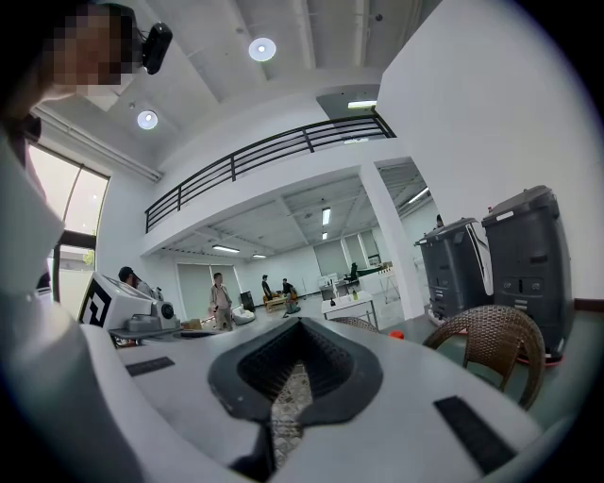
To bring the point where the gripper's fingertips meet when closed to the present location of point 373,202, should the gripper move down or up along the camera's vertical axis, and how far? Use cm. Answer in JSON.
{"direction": "up", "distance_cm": 69.3}

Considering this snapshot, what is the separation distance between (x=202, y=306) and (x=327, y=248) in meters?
4.778

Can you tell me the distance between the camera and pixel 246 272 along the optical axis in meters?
5.427

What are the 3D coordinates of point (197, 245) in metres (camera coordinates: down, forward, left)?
(-0.002, 3.527, 2.961)

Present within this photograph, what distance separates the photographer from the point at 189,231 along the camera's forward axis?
2.292m

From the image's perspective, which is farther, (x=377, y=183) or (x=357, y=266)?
(x=357, y=266)

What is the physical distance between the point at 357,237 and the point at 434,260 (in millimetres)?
4272

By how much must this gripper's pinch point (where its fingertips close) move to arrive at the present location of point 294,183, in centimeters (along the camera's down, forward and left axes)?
(-95.3, 185.1, 9.7)

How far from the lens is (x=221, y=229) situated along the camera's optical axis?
3.110 m

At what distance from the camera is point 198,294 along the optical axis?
3.832 meters

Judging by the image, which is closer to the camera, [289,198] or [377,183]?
[377,183]

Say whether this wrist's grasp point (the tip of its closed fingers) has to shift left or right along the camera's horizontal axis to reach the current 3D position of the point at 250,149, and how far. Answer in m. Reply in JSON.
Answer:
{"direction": "left", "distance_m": 0.967}

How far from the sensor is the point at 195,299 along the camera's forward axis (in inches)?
144.23

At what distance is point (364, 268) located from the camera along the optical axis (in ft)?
17.092

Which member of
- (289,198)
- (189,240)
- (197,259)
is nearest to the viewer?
(289,198)

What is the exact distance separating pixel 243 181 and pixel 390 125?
2.771 m

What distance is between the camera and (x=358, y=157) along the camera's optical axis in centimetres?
186.4

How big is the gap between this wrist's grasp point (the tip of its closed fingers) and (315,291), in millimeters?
5320

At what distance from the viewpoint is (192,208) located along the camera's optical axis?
7.031 ft

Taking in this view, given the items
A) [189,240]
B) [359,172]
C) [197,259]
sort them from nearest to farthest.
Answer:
[359,172] < [189,240] < [197,259]

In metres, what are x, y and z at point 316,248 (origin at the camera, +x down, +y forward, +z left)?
(0.107, 5.357, -0.547)

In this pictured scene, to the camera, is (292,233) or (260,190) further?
(292,233)

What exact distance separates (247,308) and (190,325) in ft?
8.071

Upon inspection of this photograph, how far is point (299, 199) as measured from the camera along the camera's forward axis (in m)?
2.887

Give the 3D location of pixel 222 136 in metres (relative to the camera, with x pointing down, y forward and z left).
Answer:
(-2.468, 2.498, 1.796)

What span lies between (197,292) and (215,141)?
4.280 metres

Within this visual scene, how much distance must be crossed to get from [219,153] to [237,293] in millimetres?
4988
